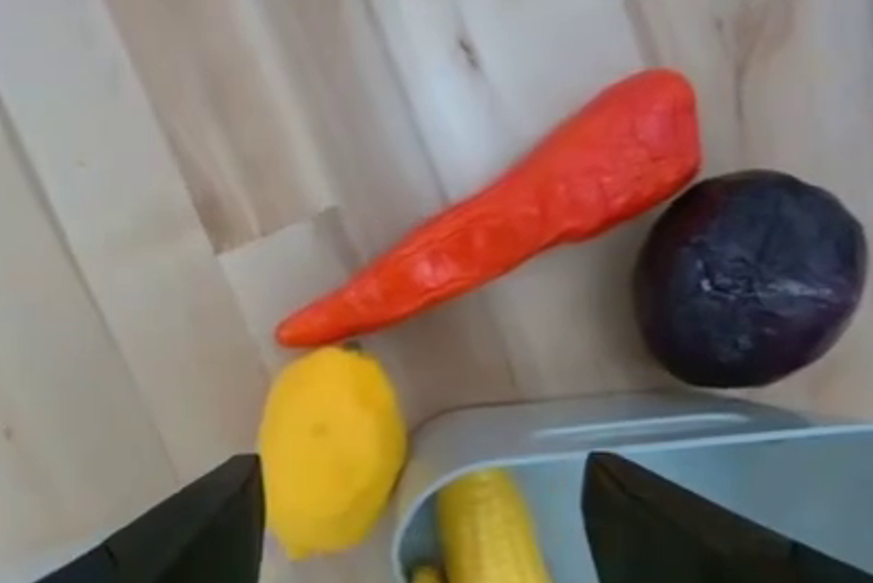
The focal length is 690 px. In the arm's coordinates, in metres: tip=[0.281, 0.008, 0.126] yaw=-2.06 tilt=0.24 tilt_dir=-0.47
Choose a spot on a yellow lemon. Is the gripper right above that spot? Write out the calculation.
Yellow lemon: pixel (334, 445)
Where the gripper would land: (394, 388)
Error right in the picture ≈ -0.017 m
Error up in the picture ≈ -0.015 m
Picture right, in the arm's axes = (cos(yaw), sin(yaw)) = (cos(-2.06), sin(-2.06)) = (-0.470, -0.883)
Picture up, in the arm's axes = (-sin(yaw), cos(yaw)) = (0.883, -0.470)
Move = error right × picture right + error up × picture up = -0.017 × (-0.470, -0.883) + (-0.015) × (0.883, -0.470) = (-0.005, 0.022) m
Target = tip + move = (0.281, 0.008) + (-0.005, 0.022) = (0.276, 0.030) m
Length of the move = √((-0.005)² + 0.022²) = 0.023 m
Lined up (within 0.02 m)? 0.023 ≥ 0.02, so no
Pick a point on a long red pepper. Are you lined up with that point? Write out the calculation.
Long red pepper: pixel (500, 206)
Where the gripper would land: (394, 388)
Error right in the picture ≈ 0.031 m
Error up in the picture ≈ 0.055 m
Picture right, in the arm's axes = (cos(yaw), sin(yaw)) = (cos(-2.06), sin(-2.06)) = (-0.470, -0.883)
Picture up, in the arm's axes = (-sin(yaw), cos(yaw)) = (0.883, -0.470)
Move = error right × picture right + error up × picture up = 0.031 × (-0.470, -0.883) + 0.055 × (0.883, -0.470) = (0.034, -0.053) m
Target = tip + move = (0.281, 0.008) + (0.034, -0.053) = (0.315, -0.045) m
Length of the move = √(0.034² + (-0.053)²) = 0.063 m
Lined up (within 0.02 m)? 0.063 ≥ 0.02, so no
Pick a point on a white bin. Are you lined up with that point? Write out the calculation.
White bin: pixel (865, 462)
Where the gripper would land: (394, 388)
Error right in the picture ≈ 0.121 m
Error up in the picture ≈ -0.013 m
Picture right, in the arm's axes = (cos(yaw), sin(yaw)) = (cos(-2.06), sin(-2.06)) = (-0.470, -0.883)
Picture up, in the arm's axes = (-sin(yaw), cos(yaw)) = (0.883, -0.470)
Move = error right × picture right + error up × picture up = 0.121 × (-0.470, -0.883) + (-0.013) × (0.883, -0.470) = (-0.068, -0.101) m
Target = tip + move = (0.281, 0.008) + (-0.068, -0.101) = (0.213, -0.093) m
Length of the move = √((-0.068)² + (-0.101)²) = 0.122 m
Lined up (within 0.02 m)? 0.122 ≥ 0.02, so no
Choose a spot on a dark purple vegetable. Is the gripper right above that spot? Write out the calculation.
Dark purple vegetable: pixel (748, 278)
Where the gripper would land: (394, 388)
Error right in the picture ≈ 0.094 m
Error up in the picture ≈ 0.034 m
Picture right, in the arm's axes = (cos(yaw), sin(yaw)) = (cos(-2.06), sin(-2.06)) = (-0.470, -0.883)
Picture up, in the arm's axes = (-sin(yaw), cos(yaw)) = (0.883, -0.470)
Move = error right × picture right + error up × picture up = 0.094 × (-0.470, -0.883) + 0.034 × (0.883, -0.470) = (-0.014, -0.099) m
Target = tip + move = (0.281, 0.008) + (-0.014, -0.099) = (0.267, -0.091) m
Length of the move = √((-0.014)² + (-0.099)²) = 0.100 m
Lined up (within 0.02 m)? 0.100 ≥ 0.02, so no
